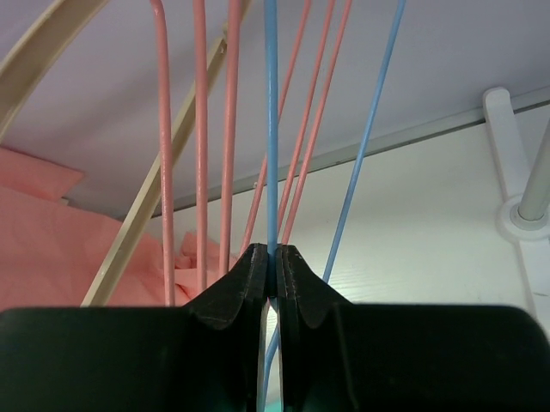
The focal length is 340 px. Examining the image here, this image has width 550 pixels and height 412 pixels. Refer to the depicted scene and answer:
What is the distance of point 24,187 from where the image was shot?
0.495m

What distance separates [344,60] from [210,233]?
0.367 meters

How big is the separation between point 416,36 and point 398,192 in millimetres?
209

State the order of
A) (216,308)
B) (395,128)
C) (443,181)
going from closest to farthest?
(216,308), (443,181), (395,128)

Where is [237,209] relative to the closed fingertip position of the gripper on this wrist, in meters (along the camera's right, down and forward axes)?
(-0.062, -0.013, 0.462)

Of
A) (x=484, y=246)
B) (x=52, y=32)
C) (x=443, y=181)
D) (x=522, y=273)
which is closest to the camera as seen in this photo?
(x=52, y=32)

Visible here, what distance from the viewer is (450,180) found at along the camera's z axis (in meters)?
0.468

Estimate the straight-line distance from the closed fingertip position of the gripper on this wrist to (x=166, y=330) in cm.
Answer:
11.6

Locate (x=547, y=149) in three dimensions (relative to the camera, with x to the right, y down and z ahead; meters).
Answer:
(0.208, -0.041, 0.252)

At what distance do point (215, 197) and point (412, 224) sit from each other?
0.353 meters

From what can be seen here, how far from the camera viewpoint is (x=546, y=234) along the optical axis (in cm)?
37.8

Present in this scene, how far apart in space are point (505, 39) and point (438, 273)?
0.290m

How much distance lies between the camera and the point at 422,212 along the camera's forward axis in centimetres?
46.9

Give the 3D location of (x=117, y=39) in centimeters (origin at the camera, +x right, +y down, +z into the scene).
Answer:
(-16.5, -17.7, 35.7)

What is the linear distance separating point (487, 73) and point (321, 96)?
218 mm

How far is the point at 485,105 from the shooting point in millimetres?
459

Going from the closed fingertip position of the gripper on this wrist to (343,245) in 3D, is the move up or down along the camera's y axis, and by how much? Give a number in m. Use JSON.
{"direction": "down", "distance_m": 0.039}

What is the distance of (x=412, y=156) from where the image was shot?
19.86 inches

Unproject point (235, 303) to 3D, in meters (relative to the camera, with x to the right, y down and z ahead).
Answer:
(-0.009, 0.023, 0.080)

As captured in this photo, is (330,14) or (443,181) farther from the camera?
(443,181)

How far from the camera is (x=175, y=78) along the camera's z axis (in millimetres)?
411

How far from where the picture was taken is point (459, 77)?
1.435ft

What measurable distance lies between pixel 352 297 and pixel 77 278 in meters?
0.417

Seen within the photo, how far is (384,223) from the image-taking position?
48.7 centimetres

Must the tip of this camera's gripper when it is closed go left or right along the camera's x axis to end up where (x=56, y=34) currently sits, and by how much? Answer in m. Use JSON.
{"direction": "left", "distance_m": 0.108}

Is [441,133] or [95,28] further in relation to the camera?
[441,133]

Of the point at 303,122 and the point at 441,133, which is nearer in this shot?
the point at 303,122
